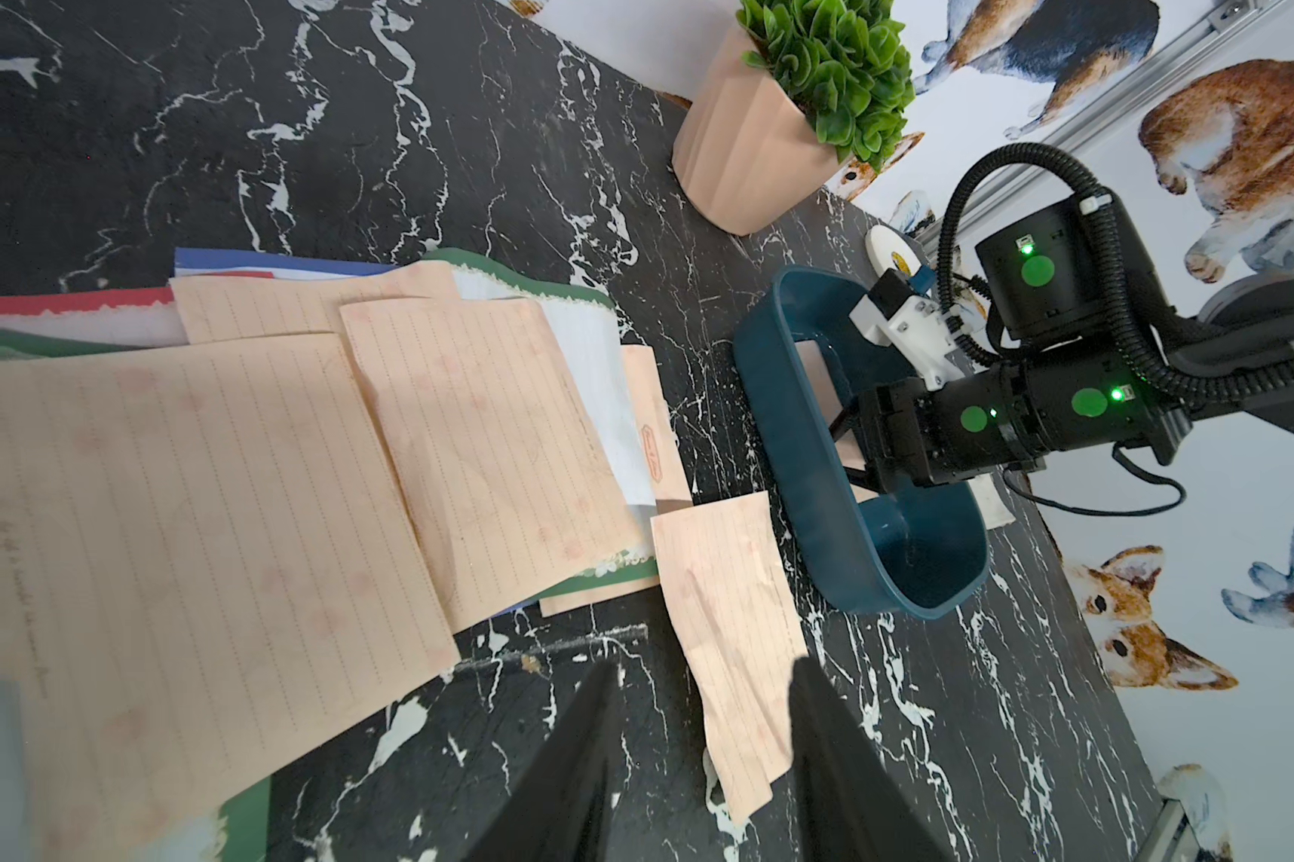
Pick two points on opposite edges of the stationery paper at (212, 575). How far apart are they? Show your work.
Actual size ≈ 13.9 cm
Edges: (168, 348), (253, 783)
Size in pixels = √((253 − 168)² + (783 − 348)²) = 443 px
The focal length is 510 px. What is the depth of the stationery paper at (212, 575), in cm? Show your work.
Distance = focal length × actual size / size in pixels = 510 × 13.9 / 443 = 16.0 cm
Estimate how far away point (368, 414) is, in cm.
21.2
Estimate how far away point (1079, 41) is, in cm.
57.8
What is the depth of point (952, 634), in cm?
42.2
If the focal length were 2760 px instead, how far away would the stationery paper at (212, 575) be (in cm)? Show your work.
Distance = focal length × actual size / size in pixels = 2760 × 13.9 / 443 = 86.6 cm
